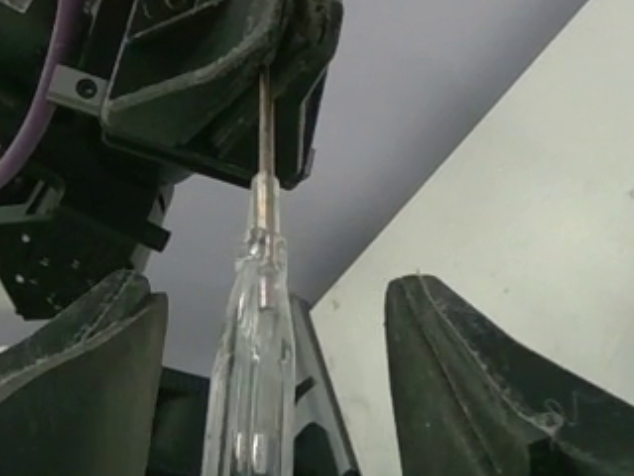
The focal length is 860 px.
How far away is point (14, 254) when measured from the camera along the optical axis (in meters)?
0.359

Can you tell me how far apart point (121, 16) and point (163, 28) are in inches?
1.30

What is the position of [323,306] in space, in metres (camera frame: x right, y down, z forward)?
(0.006, 0.058, 0.757)

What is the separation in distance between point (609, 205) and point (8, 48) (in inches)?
14.53

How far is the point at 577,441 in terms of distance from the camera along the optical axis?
7.6 centimetres

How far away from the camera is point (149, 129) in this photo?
0.230 m

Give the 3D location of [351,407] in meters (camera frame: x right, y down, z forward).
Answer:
(0.024, 0.119, 0.622)

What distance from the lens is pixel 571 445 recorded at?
0.075 m

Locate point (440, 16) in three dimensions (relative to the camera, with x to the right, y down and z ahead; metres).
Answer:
(0.105, -0.189, 0.728)

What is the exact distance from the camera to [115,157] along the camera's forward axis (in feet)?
1.129

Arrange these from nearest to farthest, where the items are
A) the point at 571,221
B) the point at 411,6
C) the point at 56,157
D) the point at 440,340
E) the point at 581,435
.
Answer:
the point at 581,435 < the point at 440,340 < the point at 56,157 < the point at 571,221 < the point at 411,6

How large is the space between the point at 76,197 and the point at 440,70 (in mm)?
471

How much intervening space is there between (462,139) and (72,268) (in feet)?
1.605

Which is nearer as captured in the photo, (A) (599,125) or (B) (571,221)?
(B) (571,221)

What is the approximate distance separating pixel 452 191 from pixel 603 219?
0.184 m

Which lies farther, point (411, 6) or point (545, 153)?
point (411, 6)

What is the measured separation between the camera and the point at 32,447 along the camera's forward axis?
0.258 feet

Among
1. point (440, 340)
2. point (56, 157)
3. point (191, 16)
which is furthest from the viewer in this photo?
point (56, 157)

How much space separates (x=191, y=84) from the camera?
0.712 ft

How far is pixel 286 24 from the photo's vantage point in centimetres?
19.4

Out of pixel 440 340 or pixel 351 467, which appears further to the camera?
pixel 351 467

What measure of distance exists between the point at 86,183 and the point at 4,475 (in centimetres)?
28.4

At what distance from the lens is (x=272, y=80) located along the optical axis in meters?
0.205
